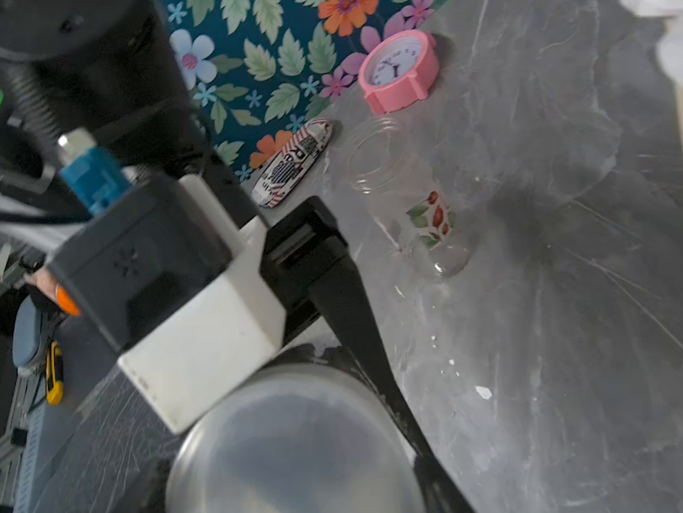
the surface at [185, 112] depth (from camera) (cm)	16.0
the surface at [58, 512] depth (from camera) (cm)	56.7
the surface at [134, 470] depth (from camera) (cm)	53.5
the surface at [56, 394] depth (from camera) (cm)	69.2
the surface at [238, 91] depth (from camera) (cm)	69.2
